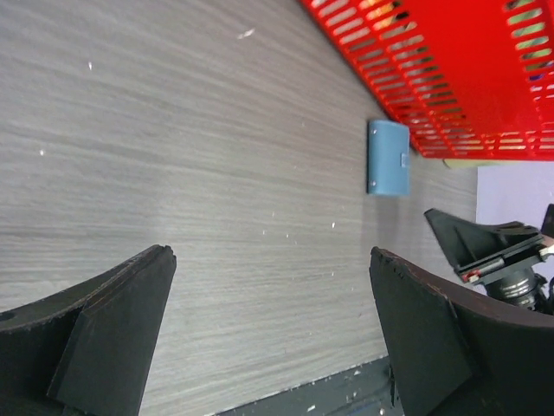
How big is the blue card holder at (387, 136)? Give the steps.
Real size ≈ 10.5 cm
Edge pixels: (388, 120), (388, 195)
Size in the image = 195 - 120 = 75 px
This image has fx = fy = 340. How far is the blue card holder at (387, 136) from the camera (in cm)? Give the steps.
Depth = focal length × real size / size in the image = 340 × 10.5 / 75 = 47.6 cm
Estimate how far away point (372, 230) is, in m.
0.491
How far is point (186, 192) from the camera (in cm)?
29.8
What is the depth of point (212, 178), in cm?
31.5
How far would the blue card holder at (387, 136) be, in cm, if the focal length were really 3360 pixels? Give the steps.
Depth = focal length × real size / size in the image = 3360 × 10.5 / 75 = 470.4 cm
